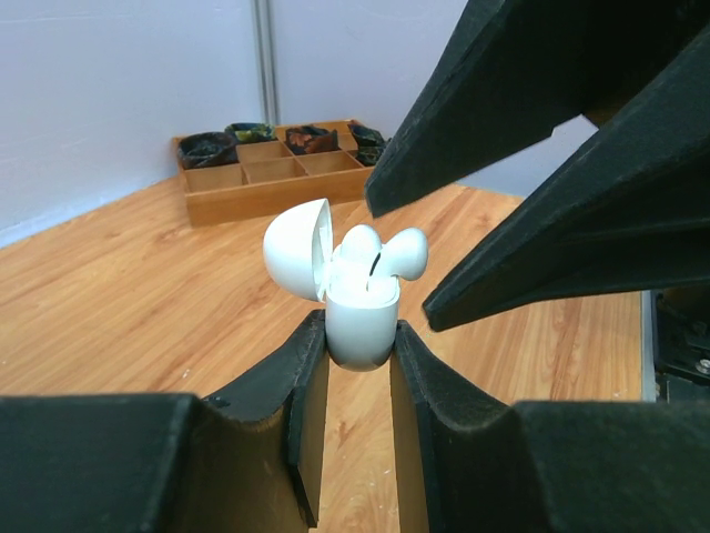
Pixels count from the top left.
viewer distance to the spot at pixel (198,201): 565 millimeters.
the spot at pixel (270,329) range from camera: 422 millimeters.
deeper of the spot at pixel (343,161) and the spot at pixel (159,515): The spot at pixel (343,161).
